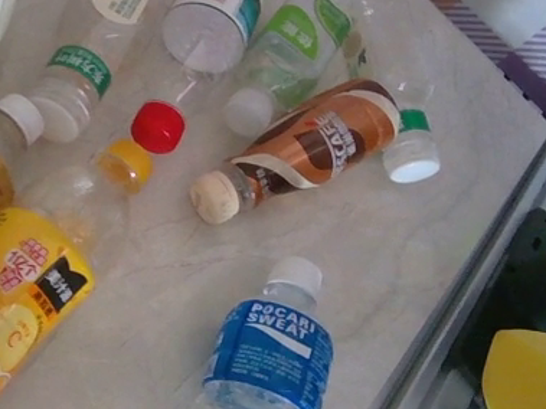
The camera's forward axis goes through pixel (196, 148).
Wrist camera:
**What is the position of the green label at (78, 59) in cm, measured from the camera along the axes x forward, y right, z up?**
[34.1, -7.1, 5.4]

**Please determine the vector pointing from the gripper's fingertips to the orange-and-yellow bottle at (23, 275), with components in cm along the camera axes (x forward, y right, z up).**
[16.3, -7.9, -2.2]

